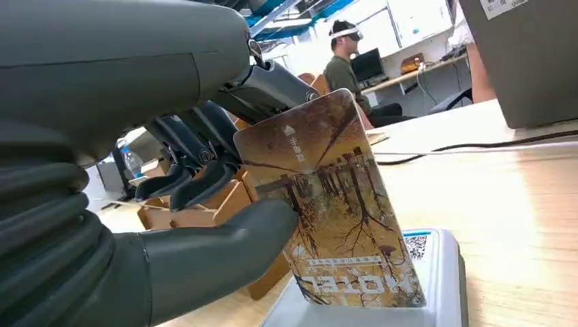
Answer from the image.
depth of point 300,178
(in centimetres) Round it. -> 14 centimetres
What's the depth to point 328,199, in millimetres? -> 138 millimetres
